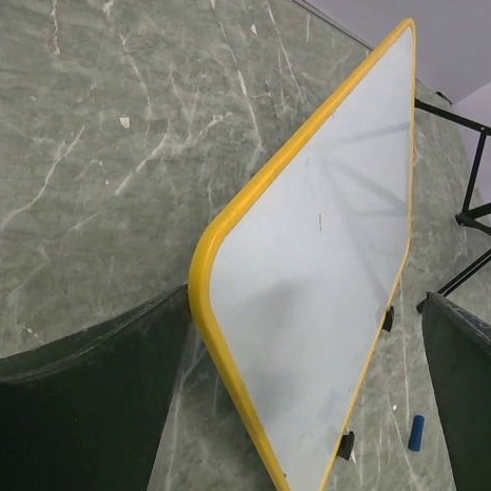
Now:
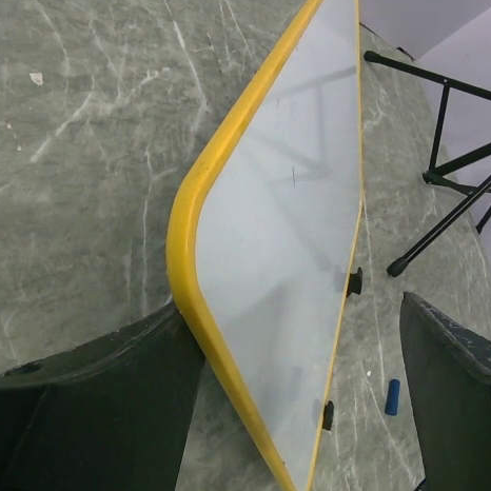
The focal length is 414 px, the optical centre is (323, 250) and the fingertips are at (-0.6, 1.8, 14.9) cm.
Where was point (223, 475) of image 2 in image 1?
out of view
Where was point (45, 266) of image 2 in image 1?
[120, 286]
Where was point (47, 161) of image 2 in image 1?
[128, 194]
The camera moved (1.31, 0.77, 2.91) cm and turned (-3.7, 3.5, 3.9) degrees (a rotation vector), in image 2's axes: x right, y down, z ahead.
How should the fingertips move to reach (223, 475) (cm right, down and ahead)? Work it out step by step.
Same point in image 1: out of view, so can't triangulate
Estimated depth ≈ 29.6 cm
Right of the camera ≈ -7.2 cm
Down from the camera ≈ 16.3 cm
From the fingertips = (right, down, depth) - fingertips = (-7.2, 16.3, 29.6) - (-0.6, 1.8, 14.9) = (-6.6, 14.5, 14.7) cm
Would closing now pinch that exact spot? no
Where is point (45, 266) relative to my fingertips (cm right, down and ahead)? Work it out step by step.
Same point in image 1: (120, 286)
Lens distortion: small
With the camera's turn undone = (120, 286) rotated by (3.7, -3.5, -3.9) degrees = (91, 275)
Shift in x = 91 - 45 = 46 px
Pixels from centre = 91 - 323 = -232 px
Depth = (focal length * move right - pixels from centre * move ahead) / shift = (414 * 1.31 - (-232) * 2.91) / 46 = (542.34 - (-675.12)) / 46 = 1217.46 / 46 = 26.5 cm
Right of the camera ≈ -18.0 cm
Down from the camera ≈ 1.0 cm
From the fingertips = (right, down, depth) - fingertips = (-18.0, 1.0, 26.5) - (-0.6, 1.8, 14.9) = (-17.4, -0.8, 11.6) cm
Would closing now pinch that exact spot? no
